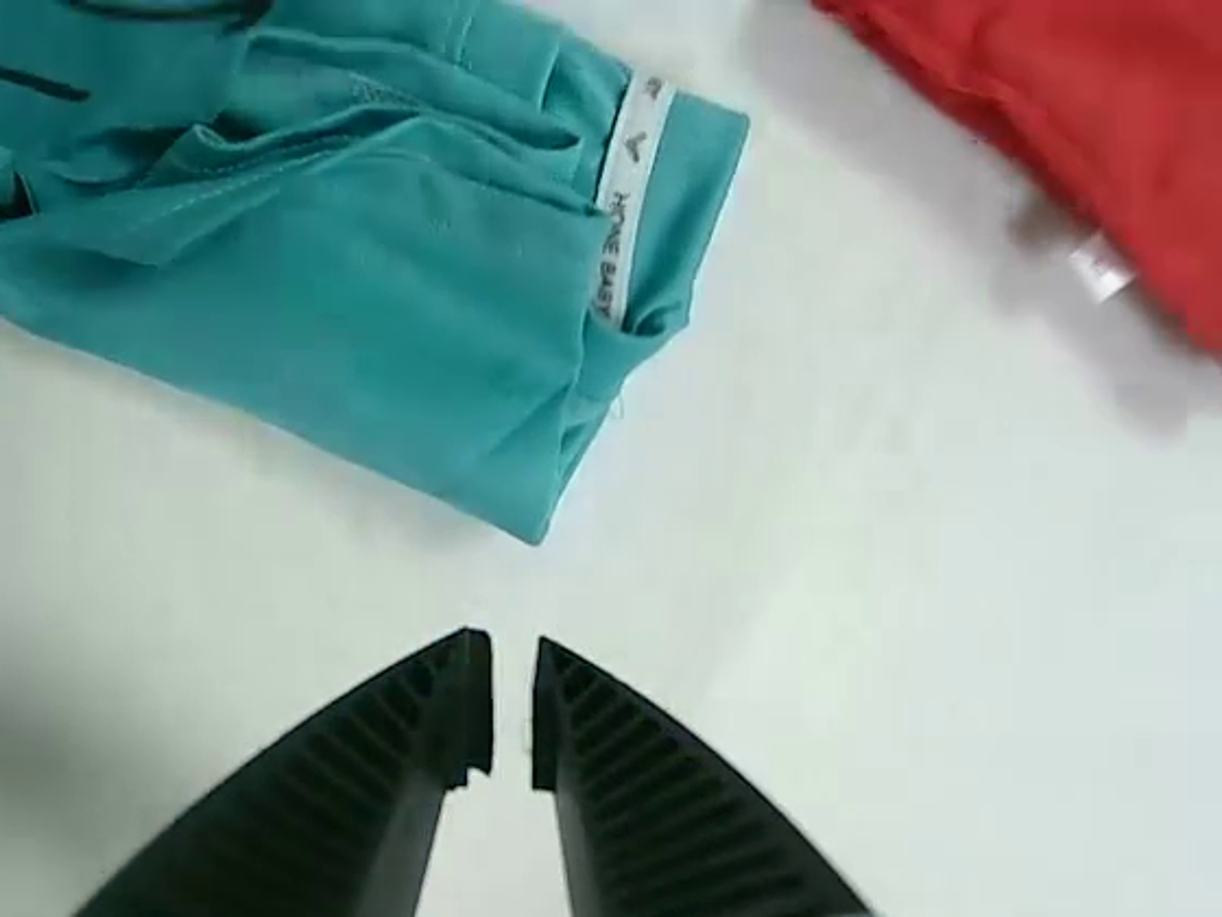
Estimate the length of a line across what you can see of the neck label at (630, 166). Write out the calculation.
True size ≈ 5.5 cm
Edges: (598, 313), (650, 76)
Size in the image = sqrt((650 - 598)^2 + (313 - 76)^2) = 243 px
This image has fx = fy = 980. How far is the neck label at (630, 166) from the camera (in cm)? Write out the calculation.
Depth = focal length * true size / size in the image = 980 * 5.5 / 243 = 22.2 cm
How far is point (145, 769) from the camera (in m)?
0.26
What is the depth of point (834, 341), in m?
0.25
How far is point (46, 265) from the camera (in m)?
0.22
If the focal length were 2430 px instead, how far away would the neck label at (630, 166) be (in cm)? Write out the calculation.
Depth = focal length * true size / size in the image = 2430 * 5.5 / 243 = 55.0 cm
